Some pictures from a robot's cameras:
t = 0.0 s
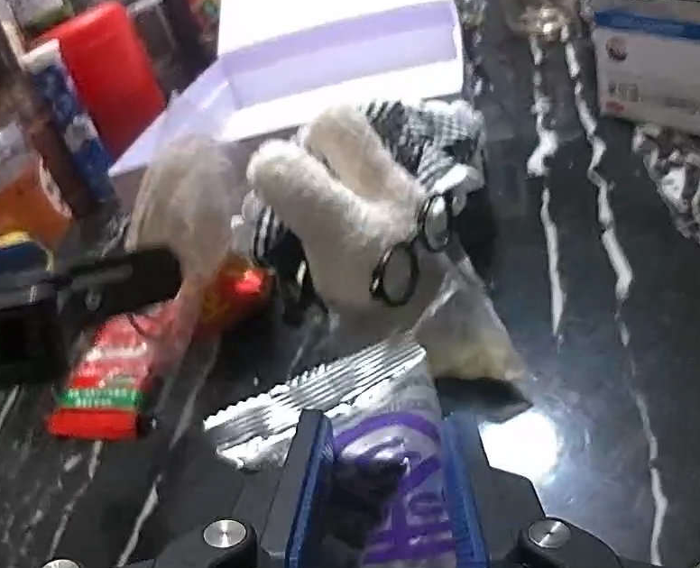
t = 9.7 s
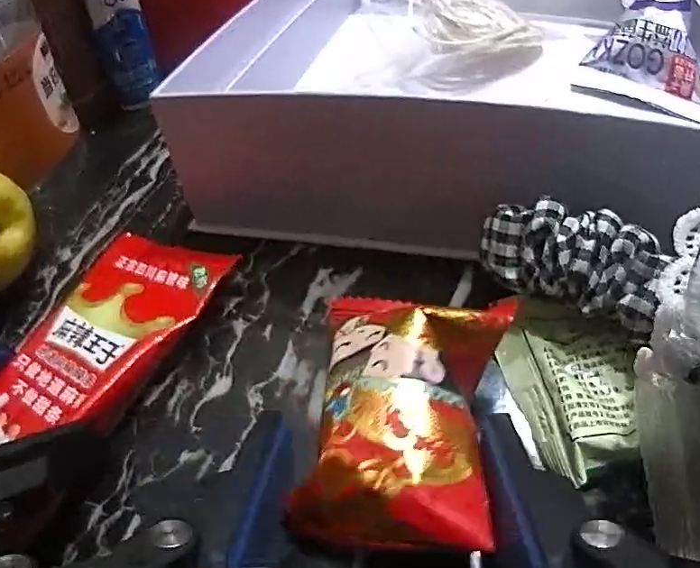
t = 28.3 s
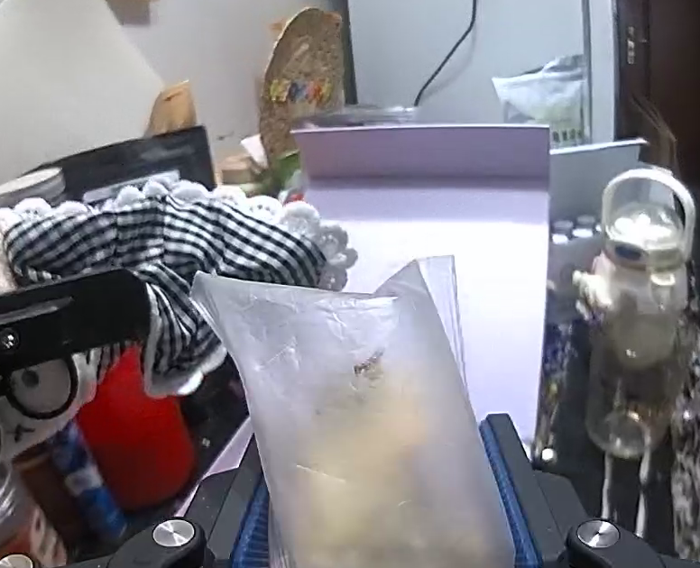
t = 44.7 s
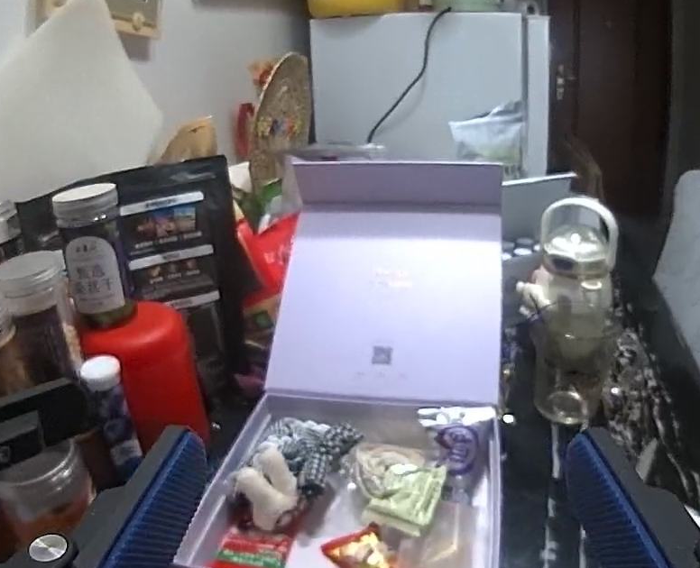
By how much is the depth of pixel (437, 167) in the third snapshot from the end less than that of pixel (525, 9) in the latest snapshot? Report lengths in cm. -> 86.1 cm
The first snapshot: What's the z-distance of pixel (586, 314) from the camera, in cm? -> 20.5 cm
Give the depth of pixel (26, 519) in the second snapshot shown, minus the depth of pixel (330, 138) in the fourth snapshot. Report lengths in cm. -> -108.0 cm
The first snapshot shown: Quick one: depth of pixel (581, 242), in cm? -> 23.7 cm
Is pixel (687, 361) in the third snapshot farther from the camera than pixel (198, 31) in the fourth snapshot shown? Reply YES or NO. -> NO
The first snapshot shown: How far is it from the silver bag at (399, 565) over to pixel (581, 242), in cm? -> 18.3 cm
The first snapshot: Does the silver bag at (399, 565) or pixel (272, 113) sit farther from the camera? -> pixel (272, 113)
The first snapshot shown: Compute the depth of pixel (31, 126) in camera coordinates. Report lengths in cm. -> 39.1 cm
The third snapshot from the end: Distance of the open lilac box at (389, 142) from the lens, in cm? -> 15.3 cm
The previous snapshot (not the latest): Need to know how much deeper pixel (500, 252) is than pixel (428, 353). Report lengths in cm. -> 33.8 cm
